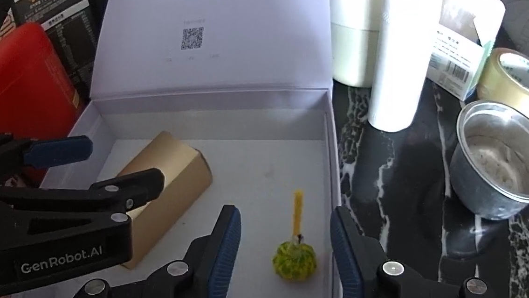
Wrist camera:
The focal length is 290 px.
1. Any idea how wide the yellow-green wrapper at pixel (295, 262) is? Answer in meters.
0.026 m.
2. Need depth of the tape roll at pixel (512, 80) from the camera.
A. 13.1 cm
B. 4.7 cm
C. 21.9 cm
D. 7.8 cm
C.
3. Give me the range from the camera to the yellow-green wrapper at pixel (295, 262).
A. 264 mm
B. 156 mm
B.
